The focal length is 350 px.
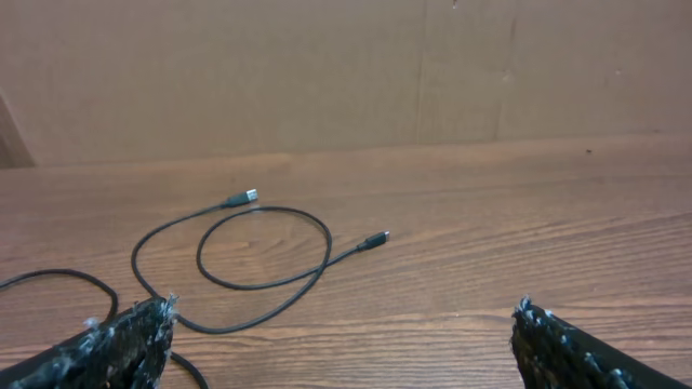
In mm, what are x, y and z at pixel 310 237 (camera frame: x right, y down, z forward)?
(-42, 48, 406)

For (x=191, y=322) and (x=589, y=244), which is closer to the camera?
(x=191, y=322)

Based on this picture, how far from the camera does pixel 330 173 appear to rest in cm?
54.6

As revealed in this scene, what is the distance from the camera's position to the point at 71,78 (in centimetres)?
54.7

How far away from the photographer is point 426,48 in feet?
1.824

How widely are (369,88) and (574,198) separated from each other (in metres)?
0.342

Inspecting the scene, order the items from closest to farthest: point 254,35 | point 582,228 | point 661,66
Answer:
1. point 582,228
2. point 254,35
3. point 661,66

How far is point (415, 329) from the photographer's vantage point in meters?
0.292

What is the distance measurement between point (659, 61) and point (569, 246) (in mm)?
456

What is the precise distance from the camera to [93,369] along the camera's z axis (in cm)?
6.6

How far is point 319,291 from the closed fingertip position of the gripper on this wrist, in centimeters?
24.5

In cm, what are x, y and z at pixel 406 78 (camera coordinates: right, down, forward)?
(9.6, -19.3, 57.7)

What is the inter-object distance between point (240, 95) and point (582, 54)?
56.8 centimetres

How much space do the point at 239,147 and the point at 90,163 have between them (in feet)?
0.883

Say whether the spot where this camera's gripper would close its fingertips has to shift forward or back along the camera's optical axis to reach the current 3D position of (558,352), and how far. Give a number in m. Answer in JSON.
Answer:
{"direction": "back", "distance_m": 0.021}

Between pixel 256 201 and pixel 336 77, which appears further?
pixel 336 77

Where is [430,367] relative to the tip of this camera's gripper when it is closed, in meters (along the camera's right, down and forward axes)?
(0.063, 0.095, 0.166)

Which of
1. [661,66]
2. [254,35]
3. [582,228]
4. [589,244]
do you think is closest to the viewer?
[589,244]

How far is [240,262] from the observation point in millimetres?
373

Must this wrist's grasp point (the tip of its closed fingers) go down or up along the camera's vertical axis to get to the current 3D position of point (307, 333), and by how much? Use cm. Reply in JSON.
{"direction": "down", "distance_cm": 8.1}

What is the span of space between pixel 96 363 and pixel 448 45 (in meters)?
0.597

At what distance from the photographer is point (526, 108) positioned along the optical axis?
61.3cm

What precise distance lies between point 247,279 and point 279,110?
12.97 inches

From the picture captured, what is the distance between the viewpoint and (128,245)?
406 mm

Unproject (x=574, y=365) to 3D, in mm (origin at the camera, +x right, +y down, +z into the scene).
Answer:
(46, 34, 70)

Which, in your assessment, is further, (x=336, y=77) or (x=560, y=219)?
(x=336, y=77)

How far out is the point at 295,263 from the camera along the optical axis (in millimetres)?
369
